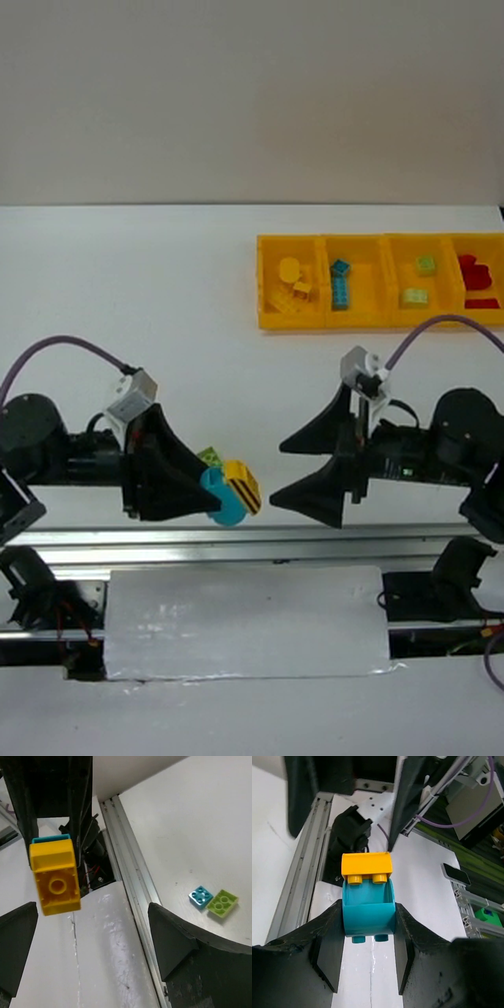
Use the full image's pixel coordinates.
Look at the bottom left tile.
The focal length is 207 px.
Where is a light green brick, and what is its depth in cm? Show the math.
Location: (222, 902)
Edge pixels: (213, 913), (231, 894)
Size in the image = sqrt((231 - 213)^2 + (913 - 894)^2) = 26 px
Actual size ≈ 4.6 cm
Depth = focal length * actual size / size in the image = 207 * 4.6 / 26 = 36.6 cm
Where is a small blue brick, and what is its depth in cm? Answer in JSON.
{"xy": [201, 896], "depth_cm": 38.6}
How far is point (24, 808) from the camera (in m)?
0.180
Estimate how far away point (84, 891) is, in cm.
54.8
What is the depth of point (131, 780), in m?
0.727
